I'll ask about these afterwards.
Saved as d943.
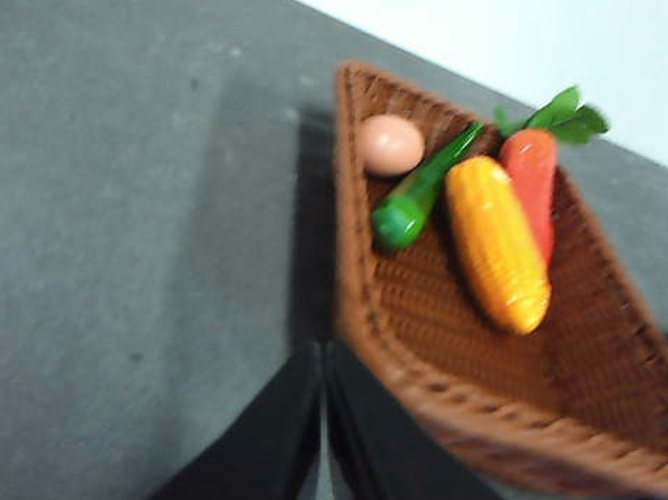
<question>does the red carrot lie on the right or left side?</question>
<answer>right</answer>
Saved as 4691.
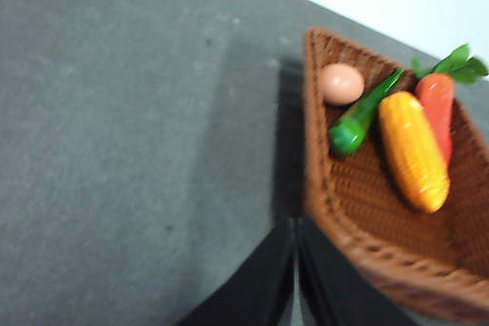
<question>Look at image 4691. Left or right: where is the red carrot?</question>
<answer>right</answer>
